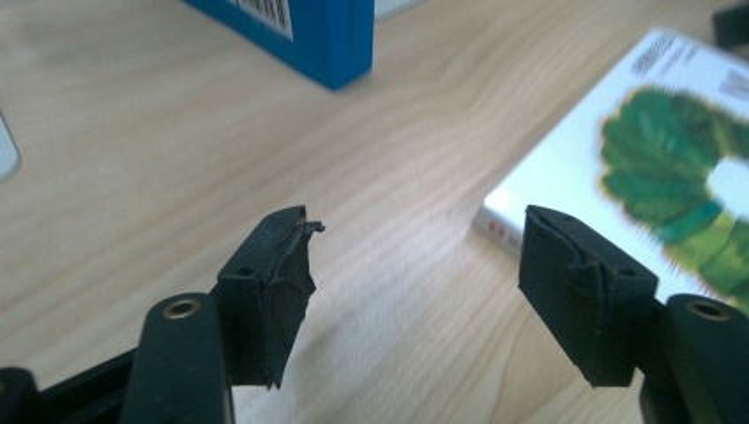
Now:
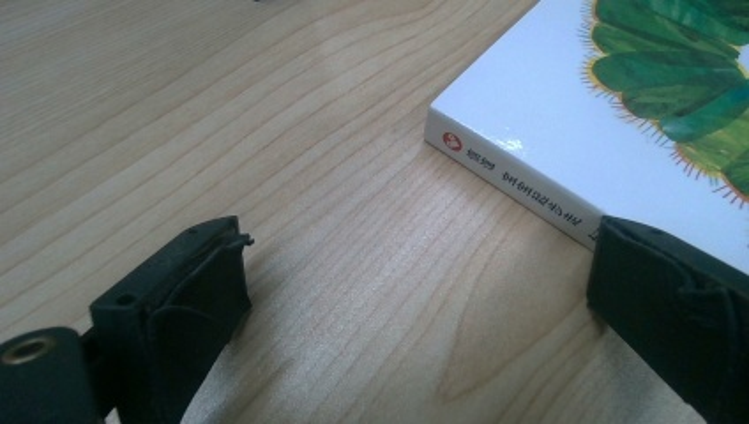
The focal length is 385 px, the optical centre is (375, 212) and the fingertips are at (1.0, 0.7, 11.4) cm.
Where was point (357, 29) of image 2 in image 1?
[416, 122]
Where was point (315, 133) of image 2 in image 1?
[389, 212]
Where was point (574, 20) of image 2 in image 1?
[589, 139]
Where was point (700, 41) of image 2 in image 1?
[679, 165]
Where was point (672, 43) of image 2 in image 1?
[659, 164]
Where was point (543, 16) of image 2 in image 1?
[565, 135]
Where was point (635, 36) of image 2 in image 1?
[632, 156]
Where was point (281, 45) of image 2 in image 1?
[356, 132]
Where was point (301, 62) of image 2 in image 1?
[372, 148]
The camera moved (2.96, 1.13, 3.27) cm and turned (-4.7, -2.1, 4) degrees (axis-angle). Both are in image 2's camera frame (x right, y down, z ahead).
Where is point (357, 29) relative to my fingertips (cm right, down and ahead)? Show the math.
Same point in image 1: (416, 122)
Lens distortion: small
With the camera's turn undone = (416, 122) rotated by (4.7, 2.1, -4) degrees = (424, 84)
Disparity in x = 424 - 357 = 67 px
Pixels from centre = 424 - 375 = 49 px
Depth = (focal length * move right - pixels from centre * move ahead) / disparity = (385 * 2.96 - 49 * 3.27) / 67 = (1139.6 - 160.23) / 67 = 979.37 / 67 = 14.6 cm
Right of the camera = (x - centre x) * depth / focal length = (357 - 375) * 14.6 / 385 = -0.7 cm
Down from the camera = (y - centre y) * depth / focal length = (29 - 212) * 14.6 / 385 = -6.9 cm
From the fingertips = (right, down, depth) - fingertips = (-0.7, -6.9, 14.6) - (1.0, 0.7, 11.4) = (-1.7, -7.6, 3.2) cm
Between the fingers? no
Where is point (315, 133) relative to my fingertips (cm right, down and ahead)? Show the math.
Same point in image 1: (389, 212)
Lens distortion: small
With the camera's turn undone = (389, 212) rotated by (4.7, 2.1, -4) degrees = (402, 179)
Disparity in x = 402 - 315 = 87 px
Pixels from centre = 402 - 375 = 27 px
Depth = (focal length * move right - pixels from centre * move ahead) / disparity = (385 * 2.96 - 27 * 3.27) / 87 = (1139.6 - 88.29) / 87 = 1051.31 / 87 = 12.1 cm
Right of the camera = (x - centre x) * depth / focal length = (315 - 375) * 12.1 / 385 = -1.9 cm
Down from the camera = (y - centre y) * depth / focal length = (133 - 212) * 12.1 / 385 = -2.5 cm
From the fingertips = (right, down, depth) - fingertips = (-1.9, -2.5, 12.1) - (1.0, 0.7, 11.4) = (-2.9, -3.2, 0.7) cm
Between the fingers? no
